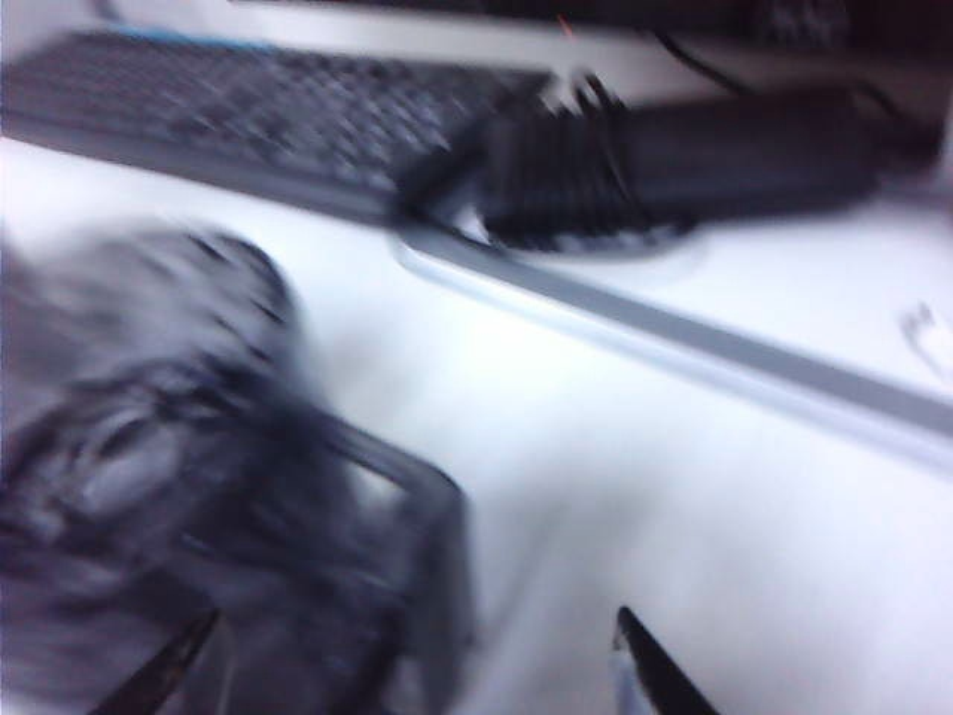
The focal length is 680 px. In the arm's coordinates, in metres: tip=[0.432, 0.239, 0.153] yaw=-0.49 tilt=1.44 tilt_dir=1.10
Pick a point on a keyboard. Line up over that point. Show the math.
Keyboard: at (343, 134)
Going straight down, the gripper lands: below the image
Gap right in the image ≈ -0.074 m
Gap up in the image ≈ 0.281 m
Image right, in the arm's axes = (cos(yaw), sin(yaw)) = (cos(-0.49), sin(-0.49)) = (0.882, -0.471)
Image up, in the arm's axes = (-sin(yaw), cos(yaw)) = (0.471, 0.882)
Move = gap right · image right + gap up · image up = -0.074 · (0.882, -0.471) + 0.281 · (0.471, 0.882) = (0.067, 0.283) m
Target = tip + move = (0.432, 0.239) + (0.067, 0.283) = (0.499, 0.522) m
Distance to move = √(0.067² + 0.283²) = 0.291 m
Lined up already (within 0.02 m)? 0.291 ≥ 0.02, so no
